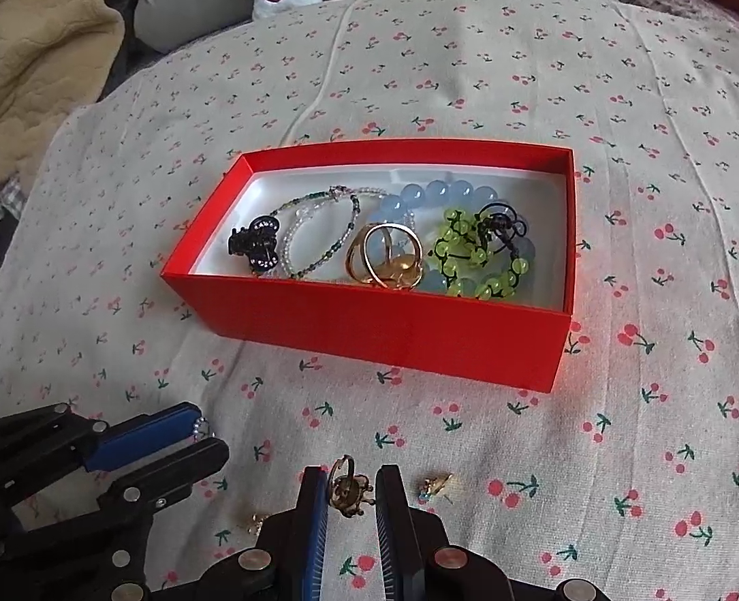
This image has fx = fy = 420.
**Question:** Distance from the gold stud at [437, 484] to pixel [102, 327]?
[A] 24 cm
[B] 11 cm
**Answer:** A

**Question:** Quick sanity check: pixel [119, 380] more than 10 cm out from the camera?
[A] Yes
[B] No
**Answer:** A

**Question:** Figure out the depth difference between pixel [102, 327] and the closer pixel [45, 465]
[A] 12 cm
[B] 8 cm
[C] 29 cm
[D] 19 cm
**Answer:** A

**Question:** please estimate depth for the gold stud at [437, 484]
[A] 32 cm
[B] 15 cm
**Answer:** B

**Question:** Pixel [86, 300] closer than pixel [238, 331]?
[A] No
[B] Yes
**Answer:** A

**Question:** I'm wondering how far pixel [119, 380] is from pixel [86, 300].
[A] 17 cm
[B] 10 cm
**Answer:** B

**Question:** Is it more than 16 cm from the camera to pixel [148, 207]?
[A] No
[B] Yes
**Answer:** B

